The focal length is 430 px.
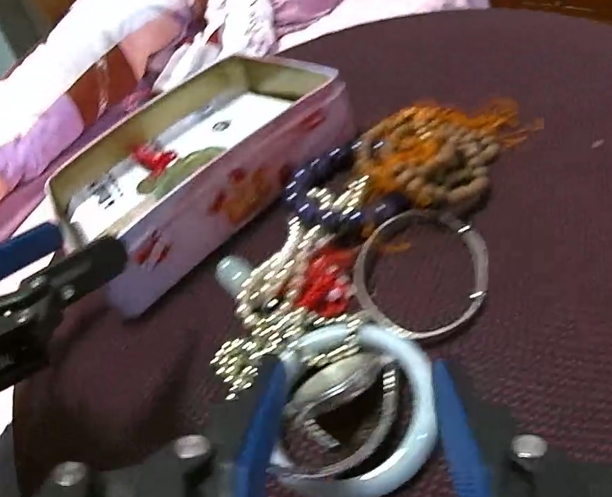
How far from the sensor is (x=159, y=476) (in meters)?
0.067

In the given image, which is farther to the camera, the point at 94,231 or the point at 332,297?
the point at 94,231

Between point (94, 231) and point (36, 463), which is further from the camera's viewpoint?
point (94, 231)

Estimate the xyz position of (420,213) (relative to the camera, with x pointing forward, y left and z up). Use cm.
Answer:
(20.9, -5.8, 1.8)

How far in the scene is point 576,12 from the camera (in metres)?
1.034

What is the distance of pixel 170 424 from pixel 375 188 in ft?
0.521

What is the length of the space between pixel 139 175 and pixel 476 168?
0.259 m

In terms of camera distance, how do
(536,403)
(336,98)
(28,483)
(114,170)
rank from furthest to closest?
(114,170) → (336,98) → (28,483) → (536,403)

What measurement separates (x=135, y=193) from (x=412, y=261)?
0.752ft

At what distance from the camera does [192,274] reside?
0.245 m

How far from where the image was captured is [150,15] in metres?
0.789

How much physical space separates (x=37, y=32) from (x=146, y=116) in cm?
287.9

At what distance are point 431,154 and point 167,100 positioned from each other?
23.8 cm

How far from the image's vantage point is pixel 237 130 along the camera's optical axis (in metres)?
0.337

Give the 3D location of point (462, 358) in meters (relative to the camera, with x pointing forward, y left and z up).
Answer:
(0.156, -0.061, -0.043)

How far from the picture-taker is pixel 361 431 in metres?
0.150

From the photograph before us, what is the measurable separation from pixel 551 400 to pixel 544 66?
0.873ft

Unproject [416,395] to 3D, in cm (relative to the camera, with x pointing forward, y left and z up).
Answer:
(14.3, -3.9, -5.3)

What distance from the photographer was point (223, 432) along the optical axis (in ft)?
0.276

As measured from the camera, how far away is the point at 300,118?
0.249m

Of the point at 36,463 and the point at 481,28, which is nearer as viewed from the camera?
the point at 36,463

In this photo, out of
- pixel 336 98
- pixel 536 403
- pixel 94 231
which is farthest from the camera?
pixel 94 231

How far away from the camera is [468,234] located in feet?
0.632
